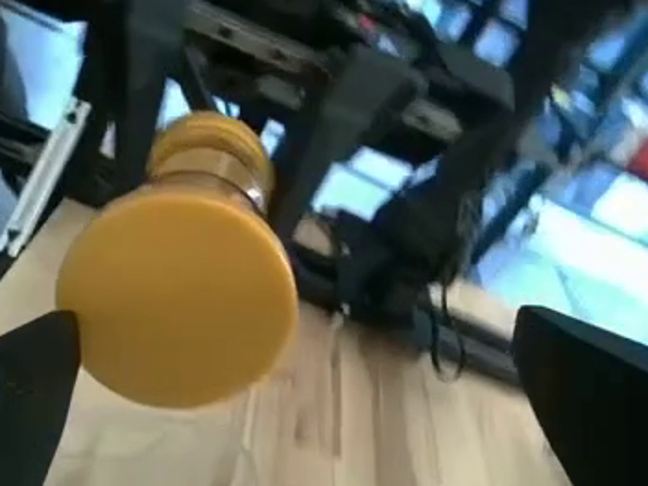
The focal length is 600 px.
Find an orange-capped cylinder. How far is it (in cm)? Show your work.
Location: (176, 291)
Edge pixels: (58, 285), (279, 243)
Size in pixels = √((279 − 58)² + (285 − 243)²) = 225 px
Physical size ≈ 3.6 cm
Depth = focal length × physical size ÷ size in pixels = 600 × 3.6 ÷ 225 = 9.6 cm
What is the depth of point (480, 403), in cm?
63.2
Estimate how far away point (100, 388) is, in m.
0.452
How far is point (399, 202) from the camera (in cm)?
60.3
